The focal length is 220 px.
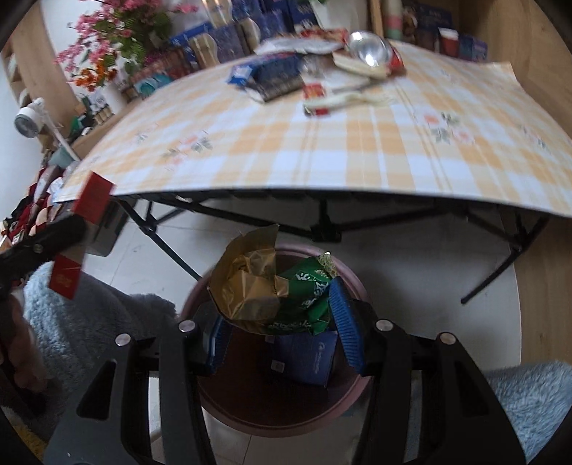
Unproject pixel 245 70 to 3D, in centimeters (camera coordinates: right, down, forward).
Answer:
(-6.0, -24.0, 26.7)

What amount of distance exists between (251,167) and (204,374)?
0.497 feet

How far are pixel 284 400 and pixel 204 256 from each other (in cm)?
57.4

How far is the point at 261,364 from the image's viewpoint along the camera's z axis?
0.410 meters

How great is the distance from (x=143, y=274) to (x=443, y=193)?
95.9 centimetres

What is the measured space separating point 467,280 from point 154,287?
1065 millimetres

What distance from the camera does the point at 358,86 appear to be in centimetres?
23.7

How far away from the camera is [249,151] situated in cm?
18.9

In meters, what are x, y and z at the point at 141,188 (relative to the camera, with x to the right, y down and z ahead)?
(-0.155, -0.046, 0.202)

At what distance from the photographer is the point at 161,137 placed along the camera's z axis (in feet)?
0.887

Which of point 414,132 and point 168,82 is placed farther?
point 168,82

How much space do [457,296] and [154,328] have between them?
0.744 metres

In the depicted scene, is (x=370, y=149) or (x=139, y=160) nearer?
(x=370, y=149)

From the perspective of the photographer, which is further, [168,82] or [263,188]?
[168,82]

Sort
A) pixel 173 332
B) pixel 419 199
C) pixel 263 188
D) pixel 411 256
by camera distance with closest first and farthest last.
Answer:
1. pixel 173 332
2. pixel 419 199
3. pixel 263 188
4. pixel 411 256

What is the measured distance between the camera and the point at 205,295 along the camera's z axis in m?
0.309

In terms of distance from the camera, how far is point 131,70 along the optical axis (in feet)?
2.388

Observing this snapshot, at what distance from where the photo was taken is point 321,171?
0.514 feet

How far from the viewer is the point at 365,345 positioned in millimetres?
70

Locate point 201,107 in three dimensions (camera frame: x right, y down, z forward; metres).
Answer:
(-0.135, -0.199, 0.300)

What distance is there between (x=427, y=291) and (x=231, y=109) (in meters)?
0.639

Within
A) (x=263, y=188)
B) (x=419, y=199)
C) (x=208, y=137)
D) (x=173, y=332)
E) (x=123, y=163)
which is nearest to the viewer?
(x=173, y=332)

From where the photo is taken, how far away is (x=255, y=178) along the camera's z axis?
0.166 m
